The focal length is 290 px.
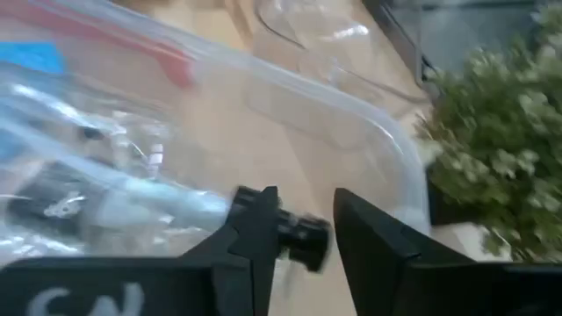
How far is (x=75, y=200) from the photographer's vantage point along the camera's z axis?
212 millimetres

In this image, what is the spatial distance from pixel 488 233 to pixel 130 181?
266 millimetres

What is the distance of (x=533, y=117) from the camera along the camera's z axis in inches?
6.13

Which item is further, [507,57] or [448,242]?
[448,242]

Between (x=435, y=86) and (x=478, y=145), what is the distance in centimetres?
7.0

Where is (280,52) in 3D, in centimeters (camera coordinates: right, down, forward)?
(0.0, -13.4, 36.3)

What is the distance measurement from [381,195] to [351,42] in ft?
0.77

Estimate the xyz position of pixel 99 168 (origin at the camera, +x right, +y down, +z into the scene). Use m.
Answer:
(-0.148, 0.009, 0.231)

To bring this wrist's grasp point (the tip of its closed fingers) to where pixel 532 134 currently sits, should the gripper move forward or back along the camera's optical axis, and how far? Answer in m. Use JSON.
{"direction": "forward", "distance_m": 0.048}

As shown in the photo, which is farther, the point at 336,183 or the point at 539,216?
the point at 336,183

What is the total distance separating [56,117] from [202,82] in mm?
133

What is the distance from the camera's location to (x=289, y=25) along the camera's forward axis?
392 mm

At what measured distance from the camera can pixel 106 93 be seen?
265mm

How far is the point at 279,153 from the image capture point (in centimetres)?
29.6

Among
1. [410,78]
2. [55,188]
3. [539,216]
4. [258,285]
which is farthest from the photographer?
[410,78]

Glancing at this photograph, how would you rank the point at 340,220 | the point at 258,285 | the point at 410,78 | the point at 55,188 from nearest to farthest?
the point at 258,285, the point at 340,220, the point at 55,188, the point at 410,78

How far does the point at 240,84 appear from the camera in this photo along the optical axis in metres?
0.32

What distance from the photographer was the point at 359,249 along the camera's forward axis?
8.5cm

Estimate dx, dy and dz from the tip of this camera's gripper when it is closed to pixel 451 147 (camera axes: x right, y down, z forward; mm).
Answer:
(107, -24, 84)

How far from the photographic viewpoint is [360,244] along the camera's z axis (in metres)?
0.08

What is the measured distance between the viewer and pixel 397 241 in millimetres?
66

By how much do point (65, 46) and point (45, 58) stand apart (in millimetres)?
32

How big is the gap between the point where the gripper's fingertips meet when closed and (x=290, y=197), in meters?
0.17

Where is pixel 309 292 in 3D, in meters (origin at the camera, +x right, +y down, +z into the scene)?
(0.025, 0.116, 0.241)

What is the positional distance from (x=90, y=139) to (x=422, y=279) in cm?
26.8

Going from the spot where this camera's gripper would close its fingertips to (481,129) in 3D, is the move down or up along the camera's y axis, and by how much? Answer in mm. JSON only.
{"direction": "up", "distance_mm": 36}

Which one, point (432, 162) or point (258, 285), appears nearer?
point (258, 285)
